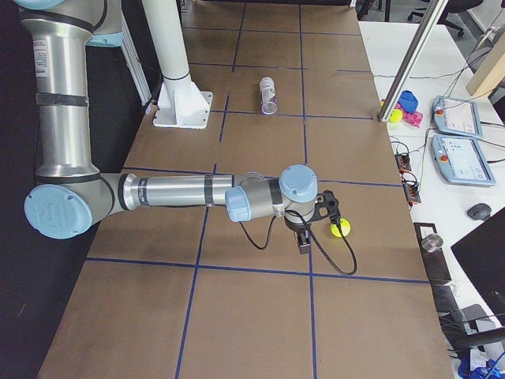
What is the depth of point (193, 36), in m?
1.89
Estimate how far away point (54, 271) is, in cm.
101.6
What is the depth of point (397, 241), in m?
1.08
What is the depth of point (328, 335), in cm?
89.6
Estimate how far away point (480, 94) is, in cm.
169.2
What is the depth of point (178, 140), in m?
1.36
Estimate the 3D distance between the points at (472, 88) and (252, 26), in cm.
140.8
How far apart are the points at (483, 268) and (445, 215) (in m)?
0.41
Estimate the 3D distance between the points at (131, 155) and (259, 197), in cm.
91.9
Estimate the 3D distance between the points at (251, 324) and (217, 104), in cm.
105.2
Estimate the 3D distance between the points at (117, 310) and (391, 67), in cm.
200.2
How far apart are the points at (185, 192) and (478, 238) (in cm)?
88.3
